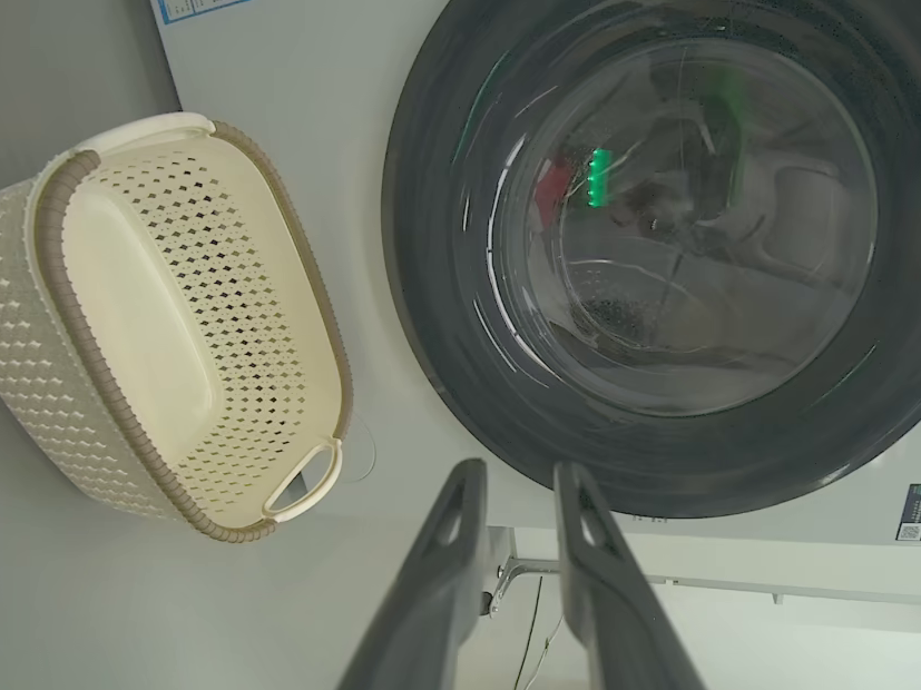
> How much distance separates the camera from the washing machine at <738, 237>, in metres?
0.462 m.
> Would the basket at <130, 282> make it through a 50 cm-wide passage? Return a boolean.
True
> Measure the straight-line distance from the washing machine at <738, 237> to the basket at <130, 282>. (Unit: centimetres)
50.8 cm.
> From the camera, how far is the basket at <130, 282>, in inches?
17.3 in.
